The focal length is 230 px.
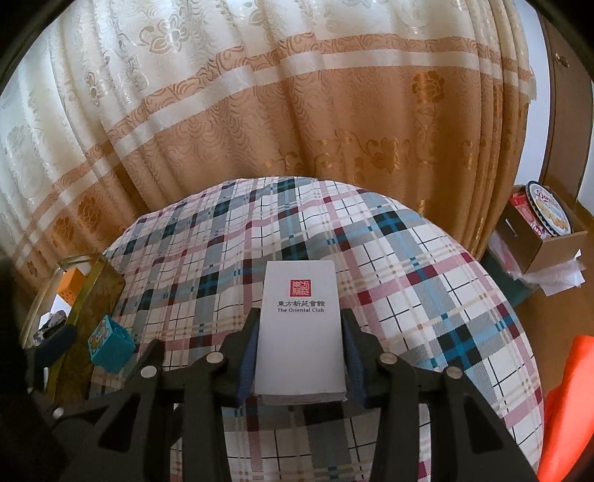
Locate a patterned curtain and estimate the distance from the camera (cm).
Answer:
(297,110), 30.1 cm

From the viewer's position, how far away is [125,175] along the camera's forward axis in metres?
0.33

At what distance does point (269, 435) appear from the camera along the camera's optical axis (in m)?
0.10

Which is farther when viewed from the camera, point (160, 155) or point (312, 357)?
point (160, 155)

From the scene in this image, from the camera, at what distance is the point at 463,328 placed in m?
0.10

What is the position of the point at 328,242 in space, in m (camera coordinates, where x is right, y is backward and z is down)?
(0.023, -0.177, -0.010)

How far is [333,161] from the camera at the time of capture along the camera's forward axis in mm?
358

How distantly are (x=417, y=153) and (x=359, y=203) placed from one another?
1.209 feet

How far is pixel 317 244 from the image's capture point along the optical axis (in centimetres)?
17.9

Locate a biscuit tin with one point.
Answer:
(552, 227)

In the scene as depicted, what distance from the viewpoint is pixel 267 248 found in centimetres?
19.5

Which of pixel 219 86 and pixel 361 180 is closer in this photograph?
pixel 219 86

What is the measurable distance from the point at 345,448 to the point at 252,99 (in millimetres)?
352

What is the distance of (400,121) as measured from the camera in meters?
0.35

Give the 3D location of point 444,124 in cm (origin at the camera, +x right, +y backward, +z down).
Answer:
(31.4, -36.0, -28.6)

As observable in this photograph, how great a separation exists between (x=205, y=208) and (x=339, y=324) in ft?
0.77

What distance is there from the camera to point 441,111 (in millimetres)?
346

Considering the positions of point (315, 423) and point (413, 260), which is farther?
point (413, 260)

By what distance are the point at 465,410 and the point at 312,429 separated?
0.08 meters
